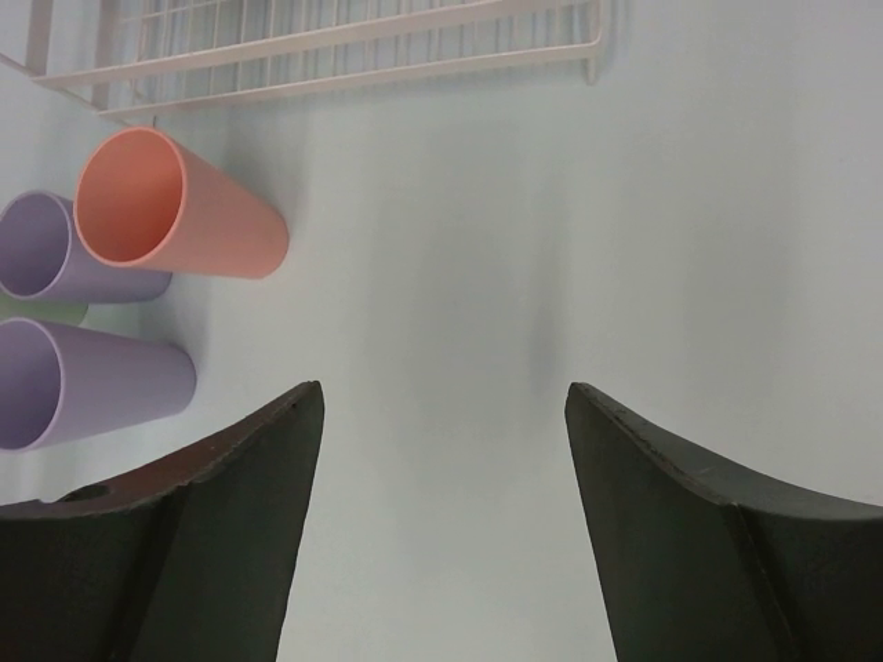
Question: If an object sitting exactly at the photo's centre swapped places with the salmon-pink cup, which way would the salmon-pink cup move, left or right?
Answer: right

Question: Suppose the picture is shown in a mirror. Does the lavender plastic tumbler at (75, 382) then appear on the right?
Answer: yes

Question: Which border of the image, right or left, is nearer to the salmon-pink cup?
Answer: left

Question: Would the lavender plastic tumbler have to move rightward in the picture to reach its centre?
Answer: yes

